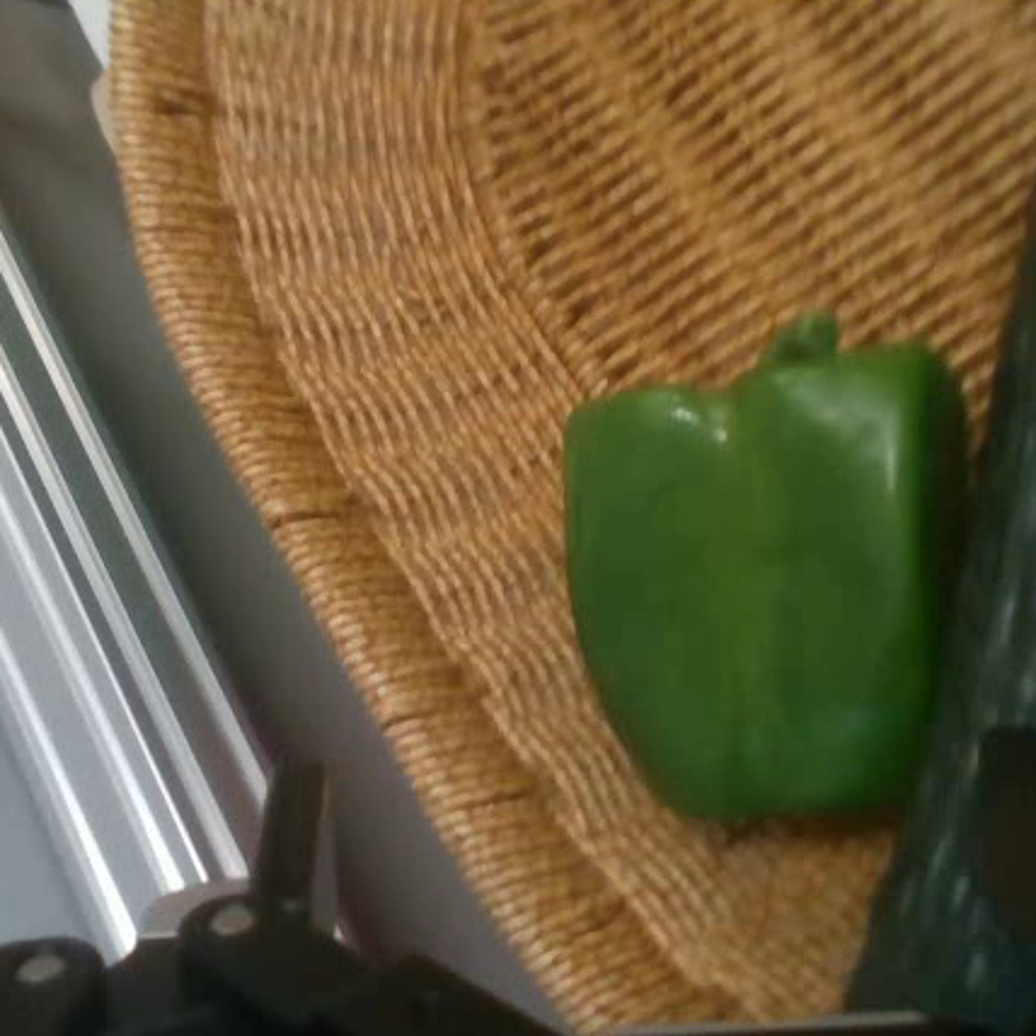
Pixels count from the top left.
Would the green pepper go between two walls 0.08 m apart? Yes or no?
Yes.
